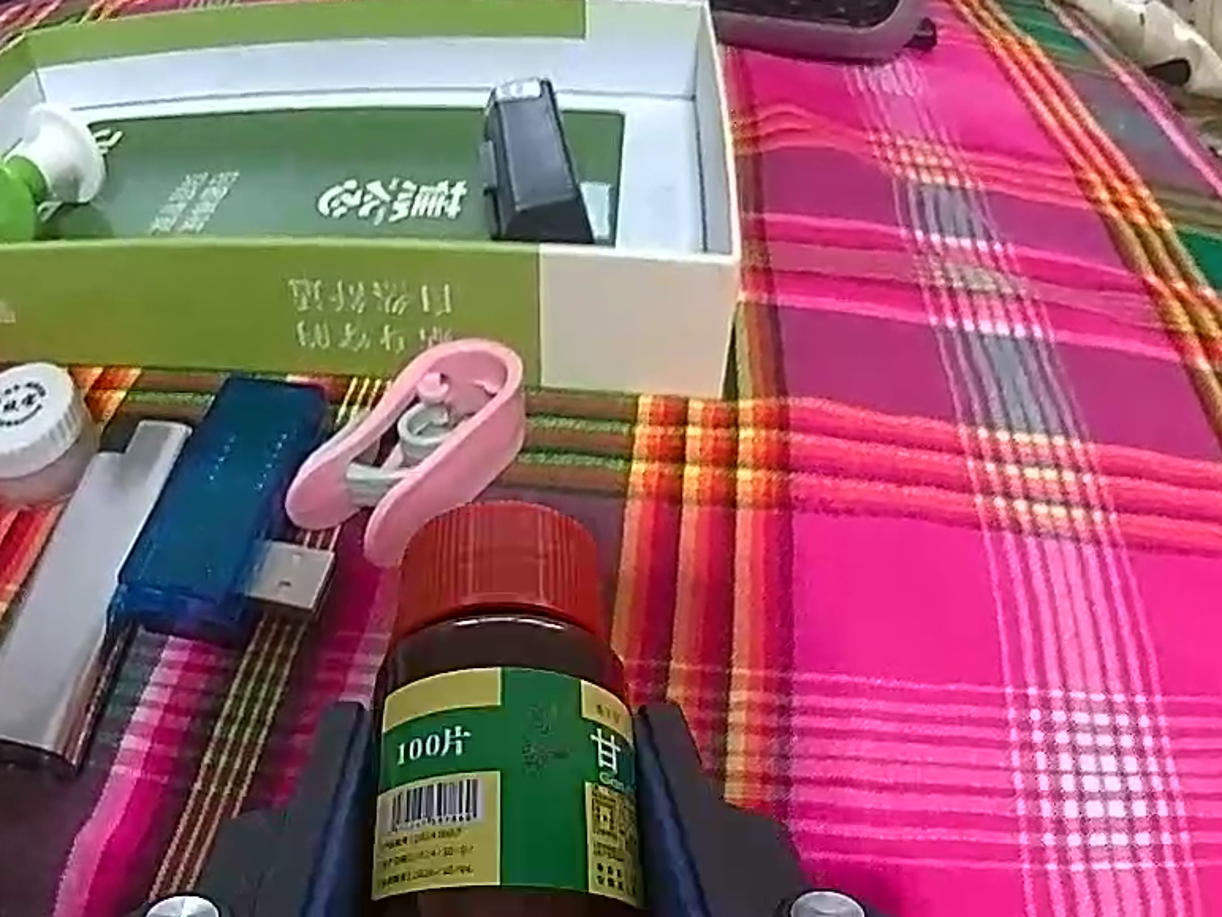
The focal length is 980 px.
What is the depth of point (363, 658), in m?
0.159
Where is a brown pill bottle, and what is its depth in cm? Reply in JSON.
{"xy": [500, 879], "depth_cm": 9.0}
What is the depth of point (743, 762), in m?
0.142
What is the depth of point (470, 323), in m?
0.189
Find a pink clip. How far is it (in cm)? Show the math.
Pixel: (448, 415)
Opposite edges: (355, 514), (518, 359)
Span in pixels = √((518 - 355)² + (514 - 359)²) = 225 px
Real span ≈ 4.1 cm
Distance = focal length × real span / span in pixels = 980 × 4.1 / 225 = 17.9 cm
